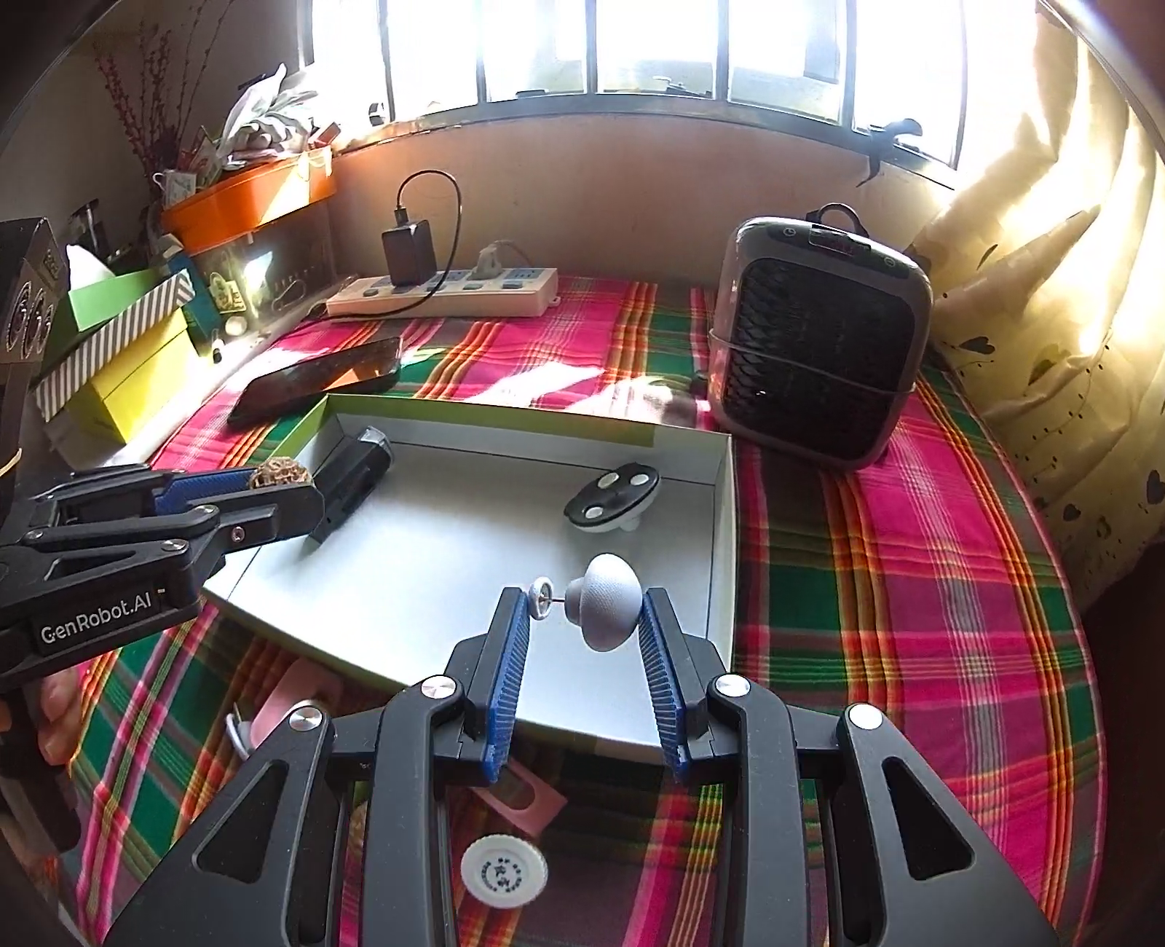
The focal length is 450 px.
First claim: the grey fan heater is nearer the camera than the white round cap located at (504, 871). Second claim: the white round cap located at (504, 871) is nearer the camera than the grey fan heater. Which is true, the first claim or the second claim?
the second claim
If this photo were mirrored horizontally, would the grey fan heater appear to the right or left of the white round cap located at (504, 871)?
left
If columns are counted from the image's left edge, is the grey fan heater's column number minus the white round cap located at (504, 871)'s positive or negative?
positive
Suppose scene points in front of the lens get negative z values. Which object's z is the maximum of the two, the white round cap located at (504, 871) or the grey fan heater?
the white round cap
